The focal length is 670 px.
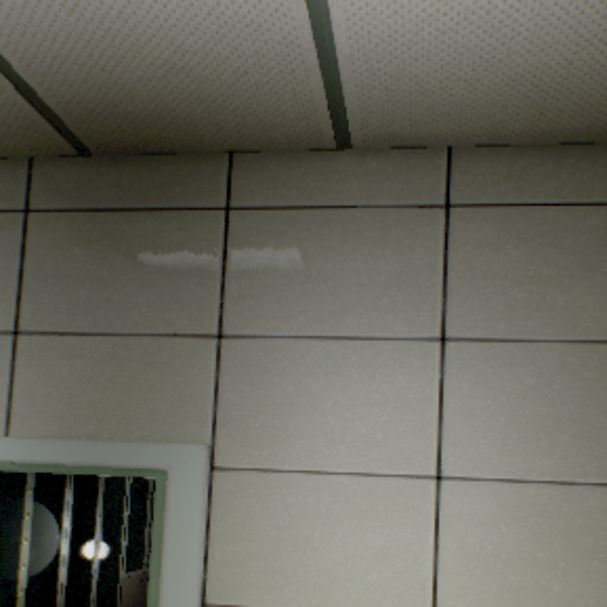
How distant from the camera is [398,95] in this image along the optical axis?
228 centimetres

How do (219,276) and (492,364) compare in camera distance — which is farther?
(219,276)

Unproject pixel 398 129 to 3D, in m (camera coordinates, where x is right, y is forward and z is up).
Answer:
(0.33, 2.46, 0.56)

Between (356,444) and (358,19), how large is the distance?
128 cm

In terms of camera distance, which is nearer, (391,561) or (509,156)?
(391,561)

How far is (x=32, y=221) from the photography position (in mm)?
2774

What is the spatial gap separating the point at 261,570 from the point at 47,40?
5.81 ft

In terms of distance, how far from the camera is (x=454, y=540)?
218 centimetres

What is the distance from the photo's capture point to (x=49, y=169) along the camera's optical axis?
2.83m

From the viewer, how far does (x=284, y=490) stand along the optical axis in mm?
2317

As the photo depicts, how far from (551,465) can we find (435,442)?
395mm

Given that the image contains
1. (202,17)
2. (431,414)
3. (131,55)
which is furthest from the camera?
(431,414)

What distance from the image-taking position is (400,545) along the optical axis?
2201 millimetres

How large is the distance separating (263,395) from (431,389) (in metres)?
0.60

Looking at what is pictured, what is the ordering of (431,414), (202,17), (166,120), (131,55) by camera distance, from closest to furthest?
1. (202,17)
2. (131,55)
3. (431,414)
4. (166,120)

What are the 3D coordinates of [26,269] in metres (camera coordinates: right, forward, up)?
(-1.08, 2.72, 0.10)

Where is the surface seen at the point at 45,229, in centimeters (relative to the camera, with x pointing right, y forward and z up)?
(-101, 276, 25)

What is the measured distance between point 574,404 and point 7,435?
6.84 feet

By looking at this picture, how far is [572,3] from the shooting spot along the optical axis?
1858 mm

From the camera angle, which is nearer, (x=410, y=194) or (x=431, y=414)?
(x=431, y=414)

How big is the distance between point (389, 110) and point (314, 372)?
35.5 inches

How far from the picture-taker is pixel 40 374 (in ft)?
8.49

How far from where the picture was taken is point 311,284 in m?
2.52
